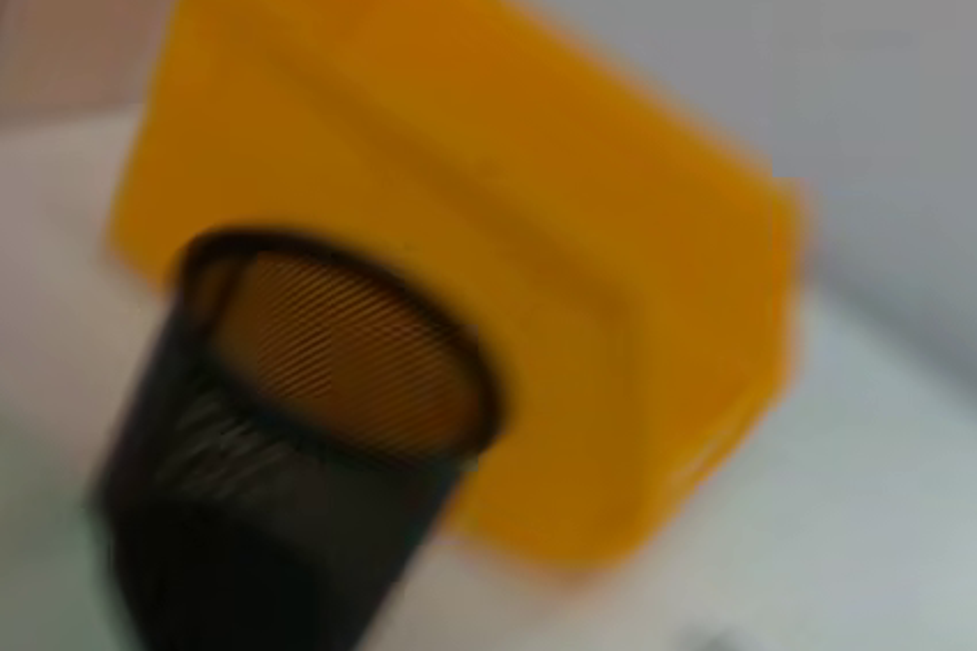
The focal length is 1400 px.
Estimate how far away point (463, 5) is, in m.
0.528
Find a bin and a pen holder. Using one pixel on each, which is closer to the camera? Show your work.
Bin: pixel (499, 274), depth ≈ 40.4 cm
Pen holder: pixel (293, 481), depth ≈ 30.5 cm
Comparison: 30.5 < 40.4
Closer: pen holder
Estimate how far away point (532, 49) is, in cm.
52.2
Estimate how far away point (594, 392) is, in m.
0.400
